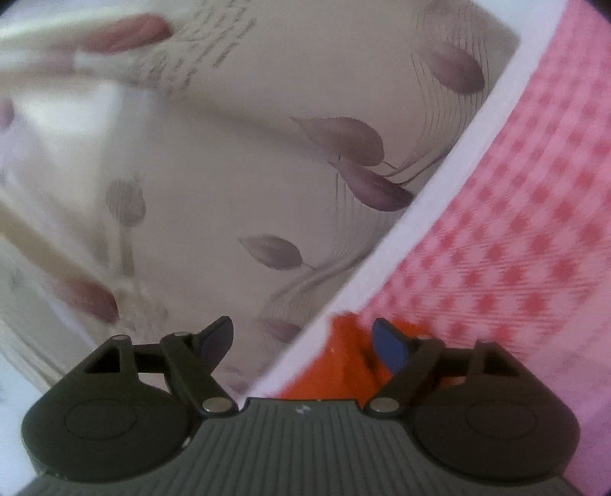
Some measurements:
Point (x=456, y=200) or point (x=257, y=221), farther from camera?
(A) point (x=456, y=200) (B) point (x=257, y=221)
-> (B)
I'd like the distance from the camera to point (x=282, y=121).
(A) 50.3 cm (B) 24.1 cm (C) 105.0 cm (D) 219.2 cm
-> (B)
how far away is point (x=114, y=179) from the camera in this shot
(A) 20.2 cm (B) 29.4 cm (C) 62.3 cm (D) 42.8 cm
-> (B)
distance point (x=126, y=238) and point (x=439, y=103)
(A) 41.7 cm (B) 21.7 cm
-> (A)
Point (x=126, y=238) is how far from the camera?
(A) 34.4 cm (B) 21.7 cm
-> (A)
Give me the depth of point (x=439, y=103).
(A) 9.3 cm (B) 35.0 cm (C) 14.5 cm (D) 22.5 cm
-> (D)
